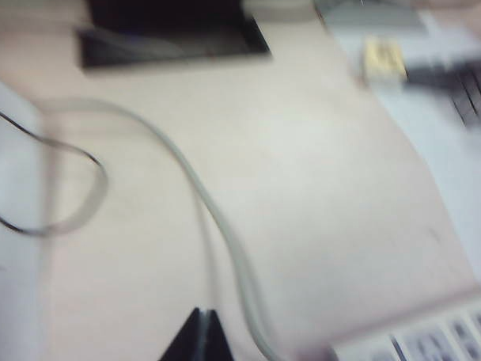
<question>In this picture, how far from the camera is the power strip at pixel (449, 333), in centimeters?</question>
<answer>28.2 centimeters</answer>
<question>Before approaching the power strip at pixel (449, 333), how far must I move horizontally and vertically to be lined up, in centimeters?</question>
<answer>17.3 centimeters right, then 16.9 centimeters down</answer>
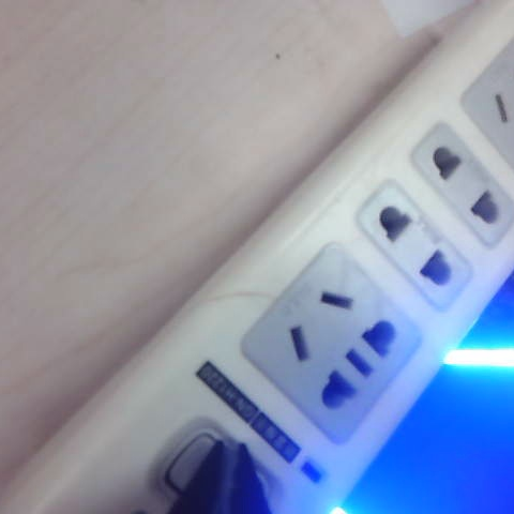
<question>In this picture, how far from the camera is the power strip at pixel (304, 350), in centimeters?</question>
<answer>11.1 centimeters</answer>
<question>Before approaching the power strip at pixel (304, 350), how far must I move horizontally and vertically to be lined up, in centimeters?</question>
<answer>1.5 centimeters right, then 0.7 centimeters up</answer>
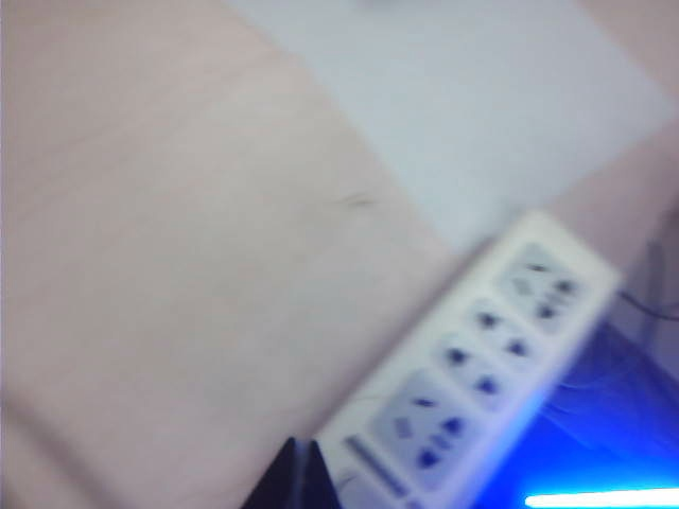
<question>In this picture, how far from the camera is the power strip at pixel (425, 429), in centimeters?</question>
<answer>19.4 centimeters</answer>
